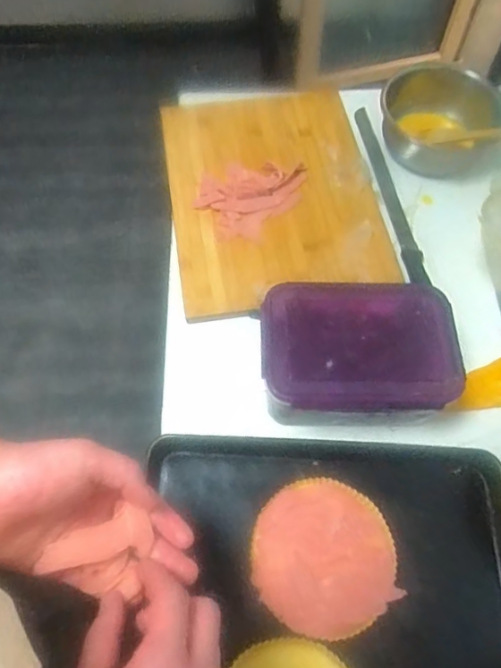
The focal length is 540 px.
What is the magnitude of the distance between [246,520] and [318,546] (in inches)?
3.40

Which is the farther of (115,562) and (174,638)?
(115,562)

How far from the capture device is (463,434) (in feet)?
2.127

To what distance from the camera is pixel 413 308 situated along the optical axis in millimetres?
598

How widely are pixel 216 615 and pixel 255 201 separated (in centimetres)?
56.1

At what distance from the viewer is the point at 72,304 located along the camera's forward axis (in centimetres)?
173.9

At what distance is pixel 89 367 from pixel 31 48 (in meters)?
1.585

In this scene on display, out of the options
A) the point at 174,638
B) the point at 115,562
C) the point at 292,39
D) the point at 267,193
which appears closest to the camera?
the point at 174,638

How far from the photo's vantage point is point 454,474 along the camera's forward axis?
24.31 inches

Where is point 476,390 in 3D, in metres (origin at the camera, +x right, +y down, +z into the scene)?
(0.277, 0.069, 0.666)

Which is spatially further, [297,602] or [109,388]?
[109,388]

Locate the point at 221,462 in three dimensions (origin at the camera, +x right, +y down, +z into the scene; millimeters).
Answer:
(-34, 147, 622)

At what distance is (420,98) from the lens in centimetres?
85.4

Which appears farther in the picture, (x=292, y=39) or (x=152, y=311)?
(x=292, y=39)

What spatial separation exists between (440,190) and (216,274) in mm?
368

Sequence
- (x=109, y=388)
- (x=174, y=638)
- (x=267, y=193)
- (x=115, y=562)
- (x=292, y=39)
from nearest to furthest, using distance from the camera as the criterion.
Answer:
(x=174, y=638) < (x=115, y=562) < (x=267, y=193) < (x=109, y=388) < (x=292, y=39)

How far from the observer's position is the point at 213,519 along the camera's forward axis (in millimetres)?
613

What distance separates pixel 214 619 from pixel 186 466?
0.824 feet

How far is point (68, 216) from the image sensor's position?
74.26 inches

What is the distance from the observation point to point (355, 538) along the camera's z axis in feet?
1.889

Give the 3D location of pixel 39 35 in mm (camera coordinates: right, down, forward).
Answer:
(-938, -1331, 2317)

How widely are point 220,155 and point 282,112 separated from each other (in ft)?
0.410

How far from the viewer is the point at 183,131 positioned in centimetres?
81.6
